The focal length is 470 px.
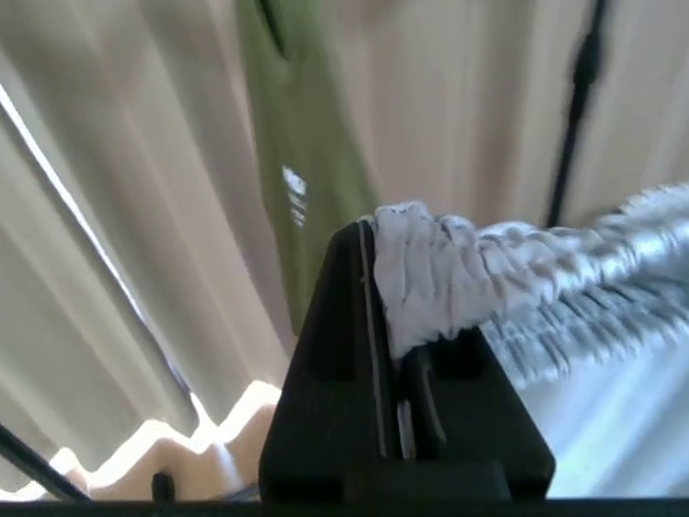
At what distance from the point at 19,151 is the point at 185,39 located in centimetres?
23.7

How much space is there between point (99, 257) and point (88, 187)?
0.373ft

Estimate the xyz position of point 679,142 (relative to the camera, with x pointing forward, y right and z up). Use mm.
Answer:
(913, 672, 232)

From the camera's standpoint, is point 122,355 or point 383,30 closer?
point 383,30

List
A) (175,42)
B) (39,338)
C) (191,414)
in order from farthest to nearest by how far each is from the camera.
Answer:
(191,414) → (39,338) → (175,42)

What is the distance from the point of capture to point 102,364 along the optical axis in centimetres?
81.4

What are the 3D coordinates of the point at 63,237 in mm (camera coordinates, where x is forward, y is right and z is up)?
(619, -380, 28)

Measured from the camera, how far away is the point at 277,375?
0.997m

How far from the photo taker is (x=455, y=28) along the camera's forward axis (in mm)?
622

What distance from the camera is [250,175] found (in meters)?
0.666

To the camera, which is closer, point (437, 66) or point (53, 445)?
point (437, 66)

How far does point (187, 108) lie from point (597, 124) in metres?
0.697

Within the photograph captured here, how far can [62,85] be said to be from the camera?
0.514 meters

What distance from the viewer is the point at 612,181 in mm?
924

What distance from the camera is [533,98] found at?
0.738 meters

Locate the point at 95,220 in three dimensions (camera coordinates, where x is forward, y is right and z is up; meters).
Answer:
(0.619, -0.336, 0.051)

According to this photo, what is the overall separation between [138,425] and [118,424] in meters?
0.041

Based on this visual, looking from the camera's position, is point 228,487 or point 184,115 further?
point 228,487

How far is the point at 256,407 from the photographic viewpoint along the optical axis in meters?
0.999

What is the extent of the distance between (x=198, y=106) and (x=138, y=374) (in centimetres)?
50.1

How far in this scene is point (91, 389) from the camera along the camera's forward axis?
0.833 m

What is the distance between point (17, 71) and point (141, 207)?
0.216 meters

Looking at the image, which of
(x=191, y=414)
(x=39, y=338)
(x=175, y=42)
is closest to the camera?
(x=175, y=42)
